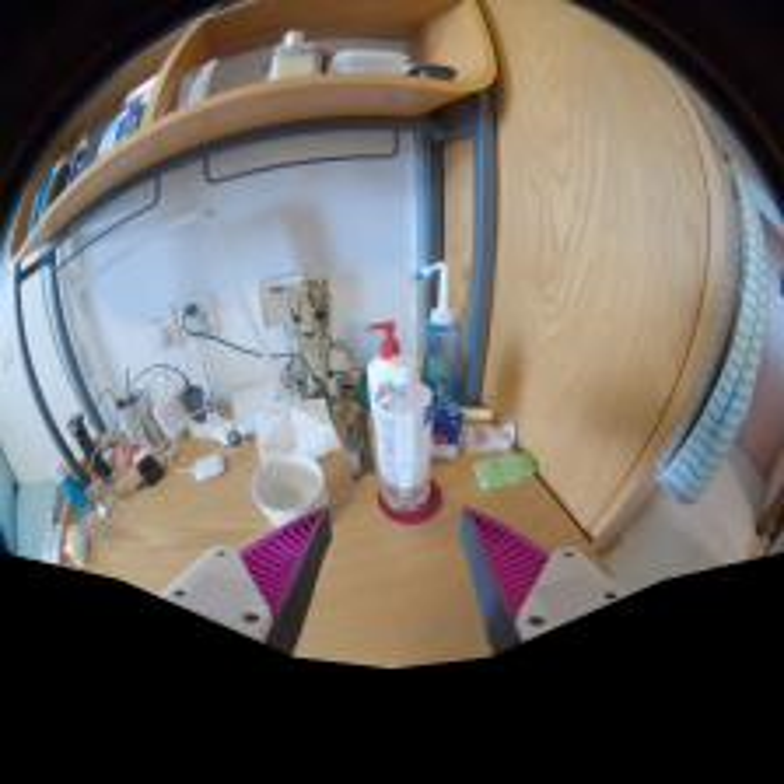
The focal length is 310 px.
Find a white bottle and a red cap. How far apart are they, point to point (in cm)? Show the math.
White bottle: pixel (404, 404), depth: about 27.3 cm
Red cap: pixel (390, 348), depth: about 40.9 cm
Difference across the image: about 7.0 cm
Depth difference = 40.9 - 27.3 = 13.6 cm
Straight-line distance = sqrt(difference across the image^2 + depth difference^2) = sqrt(7.0^2 + 13.6^2) = 15.3 cm
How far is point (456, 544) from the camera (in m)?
0.334
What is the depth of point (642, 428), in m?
0.224
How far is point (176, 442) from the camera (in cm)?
47.5
